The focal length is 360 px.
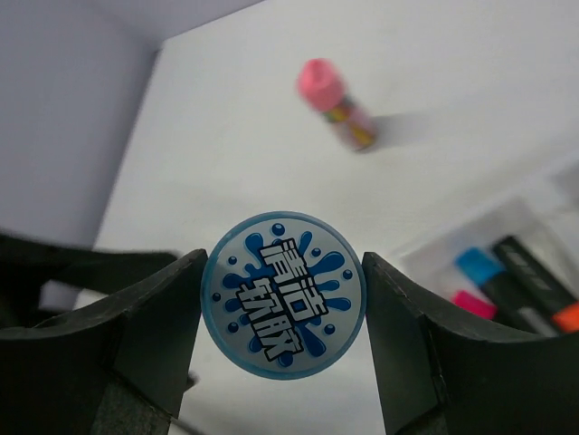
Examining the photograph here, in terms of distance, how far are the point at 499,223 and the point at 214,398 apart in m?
0.384

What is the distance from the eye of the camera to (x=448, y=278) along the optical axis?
33.5 centimetres

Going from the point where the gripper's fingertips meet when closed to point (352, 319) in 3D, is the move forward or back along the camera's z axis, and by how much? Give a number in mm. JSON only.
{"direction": "back", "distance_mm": 20}

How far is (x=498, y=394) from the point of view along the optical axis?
0.053 metres

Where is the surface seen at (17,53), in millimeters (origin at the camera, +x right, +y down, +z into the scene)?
(-516, -298, 649)

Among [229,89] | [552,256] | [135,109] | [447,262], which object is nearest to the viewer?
[552,256]

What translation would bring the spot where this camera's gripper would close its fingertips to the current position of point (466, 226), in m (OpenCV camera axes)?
(0.139, -0.010, 0.128)

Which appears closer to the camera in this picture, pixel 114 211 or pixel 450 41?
pixel 450 41

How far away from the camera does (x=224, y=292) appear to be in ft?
0.420

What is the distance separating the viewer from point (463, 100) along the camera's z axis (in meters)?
0.385

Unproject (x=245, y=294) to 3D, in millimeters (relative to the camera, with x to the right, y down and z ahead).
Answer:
(-19, 29, 128)

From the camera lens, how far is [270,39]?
23.94 inches

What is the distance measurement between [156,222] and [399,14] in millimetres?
500

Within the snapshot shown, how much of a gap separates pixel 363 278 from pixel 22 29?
83.5 centimetres

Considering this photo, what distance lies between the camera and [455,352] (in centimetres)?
6.0

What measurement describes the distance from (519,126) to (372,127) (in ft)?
0.491

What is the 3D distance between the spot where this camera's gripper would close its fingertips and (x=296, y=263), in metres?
0.020

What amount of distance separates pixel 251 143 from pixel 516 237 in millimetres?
382

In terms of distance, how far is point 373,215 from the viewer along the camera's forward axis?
40.2 centimetres

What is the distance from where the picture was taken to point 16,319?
8.65 inches

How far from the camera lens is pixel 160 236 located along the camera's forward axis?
60.7 centimetres

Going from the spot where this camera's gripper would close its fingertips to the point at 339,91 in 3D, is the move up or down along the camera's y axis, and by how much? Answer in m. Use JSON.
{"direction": "up", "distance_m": 0.141}

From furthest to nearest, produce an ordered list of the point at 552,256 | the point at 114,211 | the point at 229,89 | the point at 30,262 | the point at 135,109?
the point at 135,109 → the point at 114,211 → the point at 229,89 → the point at 552,256 → the point at 30,262

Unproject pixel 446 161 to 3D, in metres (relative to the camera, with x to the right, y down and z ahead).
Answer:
(0.158, -0.056, 0.374)

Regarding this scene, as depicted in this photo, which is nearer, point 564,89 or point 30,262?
point 30,262

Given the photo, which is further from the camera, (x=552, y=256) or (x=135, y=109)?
(x=135, y=109)

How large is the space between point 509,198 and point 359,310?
0.194 metres
